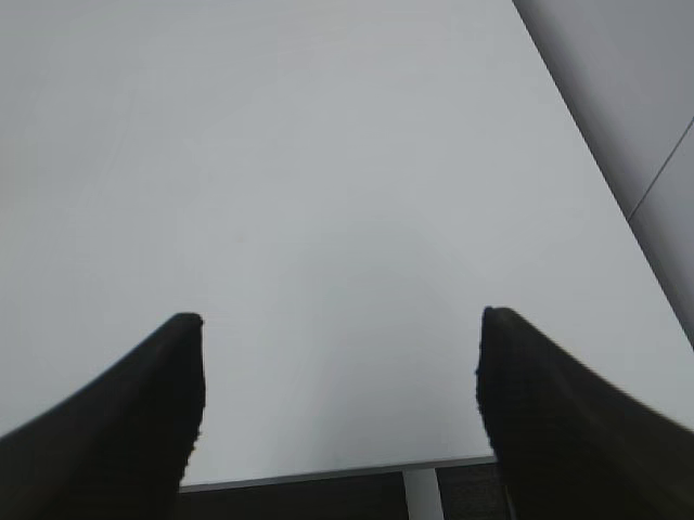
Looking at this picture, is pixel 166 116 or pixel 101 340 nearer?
pixel 101 340

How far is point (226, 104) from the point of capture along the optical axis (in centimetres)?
50.9

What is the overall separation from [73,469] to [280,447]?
0.282m

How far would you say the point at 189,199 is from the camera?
1.451ft

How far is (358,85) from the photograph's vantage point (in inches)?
20.61

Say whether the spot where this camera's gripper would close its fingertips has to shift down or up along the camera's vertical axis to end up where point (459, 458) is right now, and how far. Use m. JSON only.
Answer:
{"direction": "down", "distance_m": 0.108}

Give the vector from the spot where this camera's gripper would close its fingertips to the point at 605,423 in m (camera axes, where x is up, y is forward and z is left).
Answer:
(0.000, -0.045, -0.037)

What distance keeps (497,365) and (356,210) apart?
331mm

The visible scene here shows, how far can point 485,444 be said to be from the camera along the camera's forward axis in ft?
1.081

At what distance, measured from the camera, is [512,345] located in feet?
0.328

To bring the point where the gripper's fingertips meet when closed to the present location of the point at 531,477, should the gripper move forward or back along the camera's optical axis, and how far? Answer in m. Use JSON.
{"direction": "back", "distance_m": 0.027}

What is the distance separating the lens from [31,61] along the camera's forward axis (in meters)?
0.547

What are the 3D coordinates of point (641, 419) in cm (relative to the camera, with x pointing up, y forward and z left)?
(-2.6, 7.6, -4.2)

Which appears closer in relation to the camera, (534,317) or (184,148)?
(534,317)

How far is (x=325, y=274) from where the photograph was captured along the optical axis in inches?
15.74

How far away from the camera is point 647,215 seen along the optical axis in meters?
0.443

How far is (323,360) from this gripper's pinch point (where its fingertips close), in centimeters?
24.7

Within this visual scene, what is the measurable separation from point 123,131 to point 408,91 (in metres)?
0.269

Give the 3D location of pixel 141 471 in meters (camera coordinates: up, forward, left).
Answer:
(-0.037, 0.087, 0.034)

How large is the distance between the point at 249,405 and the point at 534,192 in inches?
11.02

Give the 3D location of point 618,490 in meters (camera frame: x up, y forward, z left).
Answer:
(-0.030, 0.065, -0.033)

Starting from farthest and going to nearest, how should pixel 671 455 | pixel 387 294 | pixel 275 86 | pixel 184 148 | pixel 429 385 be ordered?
pixel 275 86 > pixel 184 148 > pixel 387 294 > pixel 429 385 > pixel 671 455

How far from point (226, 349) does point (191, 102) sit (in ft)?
0.858

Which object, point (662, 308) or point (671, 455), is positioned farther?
point (662, 308)

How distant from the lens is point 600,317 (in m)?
0.377

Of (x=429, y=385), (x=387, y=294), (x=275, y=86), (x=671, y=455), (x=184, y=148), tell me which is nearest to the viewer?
(x=671, y=455)

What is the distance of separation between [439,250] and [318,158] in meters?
0.138
